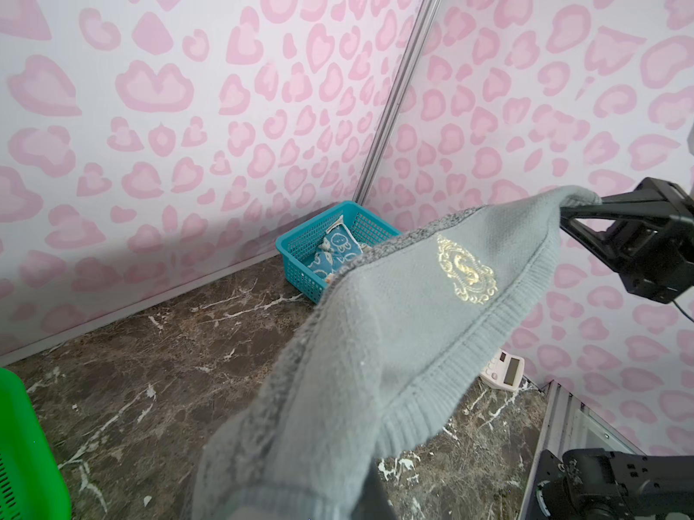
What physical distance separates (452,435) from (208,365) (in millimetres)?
486

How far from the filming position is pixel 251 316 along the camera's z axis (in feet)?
2.05

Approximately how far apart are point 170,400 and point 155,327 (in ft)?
0.46

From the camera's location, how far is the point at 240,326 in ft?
1.97

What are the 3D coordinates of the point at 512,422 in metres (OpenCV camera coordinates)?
(0.357, 0.330, 0.651)

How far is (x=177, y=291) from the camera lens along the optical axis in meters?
0.61

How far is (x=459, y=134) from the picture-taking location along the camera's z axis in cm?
75.6

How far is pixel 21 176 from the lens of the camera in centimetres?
34.8

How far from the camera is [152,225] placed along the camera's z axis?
0.51m

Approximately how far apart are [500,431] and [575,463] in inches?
22.54

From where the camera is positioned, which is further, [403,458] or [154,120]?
[403,458]

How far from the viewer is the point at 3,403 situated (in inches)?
13.44

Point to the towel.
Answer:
(402, 337)

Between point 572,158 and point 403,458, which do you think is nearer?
point 403,458

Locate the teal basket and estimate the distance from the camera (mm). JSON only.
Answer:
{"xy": [303, 243], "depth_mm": 757}

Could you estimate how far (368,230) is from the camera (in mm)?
893

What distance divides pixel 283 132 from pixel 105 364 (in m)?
0.51

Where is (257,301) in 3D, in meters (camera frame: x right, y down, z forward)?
(-0.205, 0.089, 0.656)

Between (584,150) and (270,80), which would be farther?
(584,150)
